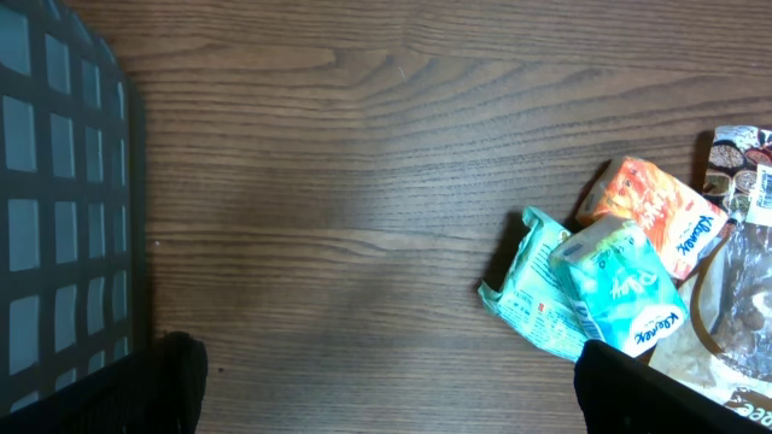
- remaining end effector advance to the grey basket at column 60, row 181? Round it.
- around 8 centimetres
- Quick sanity check: is the teal packets at column 604, row 289 closer than 10 centimetres to the end effector tips?
- no
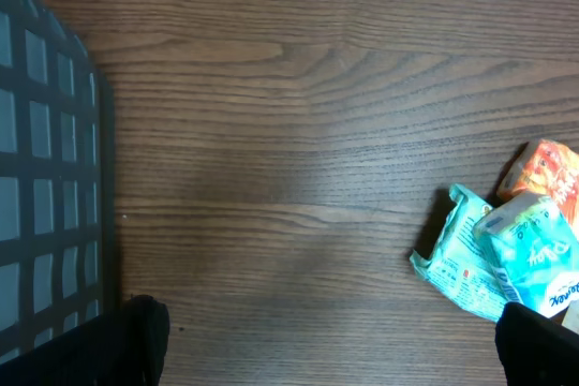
- remaining end effector advance to the teal packets? Round it.
- around 11 centimetres
- Quick sanity check: is the orange packet closer than 50 centimetres to the end effector tips?
- yes
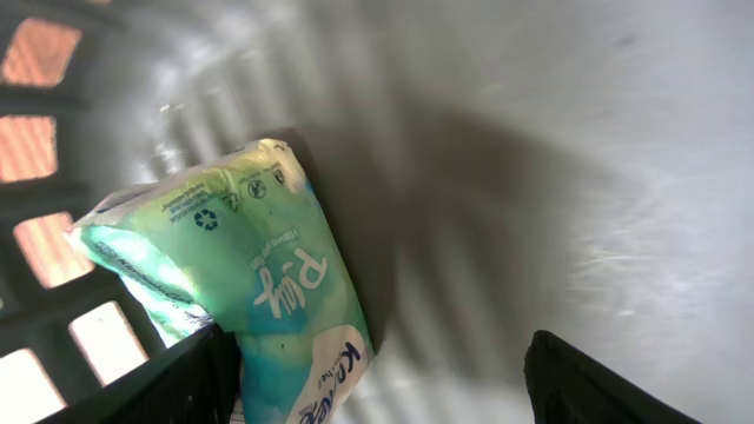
- Quick sanity check: is the green-and-white soft pack at column 255, row 277 closer than 6 centimetres to the end effector tips?
- yes
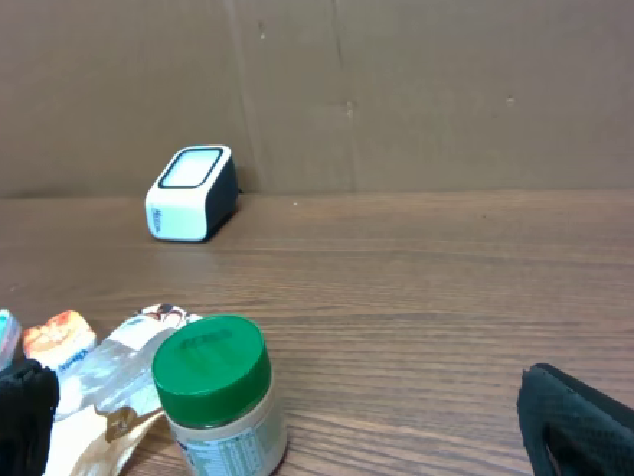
- Quick sanity check: is the jar at column 213, row 388 closer than 8.7 centimetres to the end effector tips?
- no
